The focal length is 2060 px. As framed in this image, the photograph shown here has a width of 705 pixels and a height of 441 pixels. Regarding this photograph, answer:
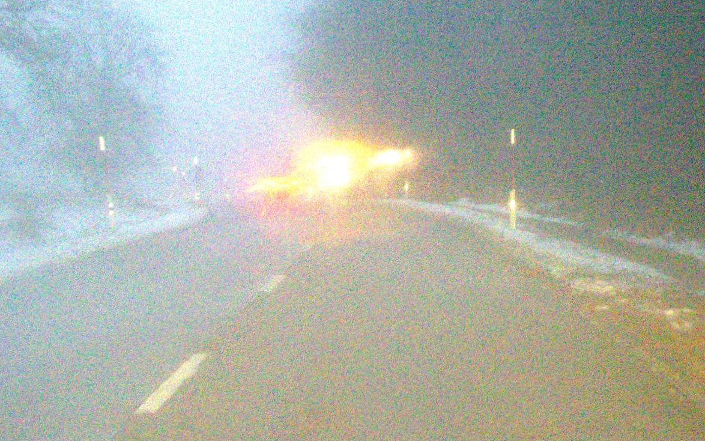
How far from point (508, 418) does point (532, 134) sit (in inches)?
1325

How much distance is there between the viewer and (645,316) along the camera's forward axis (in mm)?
20744

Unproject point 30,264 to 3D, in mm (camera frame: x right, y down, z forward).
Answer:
(-4682, 637, 30128)

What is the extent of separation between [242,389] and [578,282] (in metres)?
14.1

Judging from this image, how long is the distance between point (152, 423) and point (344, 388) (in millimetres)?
2344

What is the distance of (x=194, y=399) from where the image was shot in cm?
1366

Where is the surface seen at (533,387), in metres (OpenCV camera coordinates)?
(1.25, 1.15, 14.24)

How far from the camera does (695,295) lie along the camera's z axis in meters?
23.5

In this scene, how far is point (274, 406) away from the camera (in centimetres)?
1292

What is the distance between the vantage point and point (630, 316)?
21.1 m

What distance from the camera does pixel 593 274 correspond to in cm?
2673

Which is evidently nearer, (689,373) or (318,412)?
(318,412)

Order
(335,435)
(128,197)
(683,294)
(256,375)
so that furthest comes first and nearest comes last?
(128,197), (683,294), (256,375), (335,435)

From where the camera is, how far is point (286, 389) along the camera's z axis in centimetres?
1409

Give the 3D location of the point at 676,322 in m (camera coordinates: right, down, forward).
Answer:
(3.05, 0.96, 19.35)

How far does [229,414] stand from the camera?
1260 centimetres

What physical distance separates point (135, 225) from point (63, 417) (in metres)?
33.0

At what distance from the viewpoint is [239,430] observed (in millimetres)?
11891

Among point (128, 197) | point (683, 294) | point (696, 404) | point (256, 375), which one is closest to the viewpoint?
point (696, 404)

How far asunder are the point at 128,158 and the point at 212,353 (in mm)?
29670

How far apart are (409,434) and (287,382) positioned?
241 cm

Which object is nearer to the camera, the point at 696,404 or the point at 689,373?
the point at 696,404
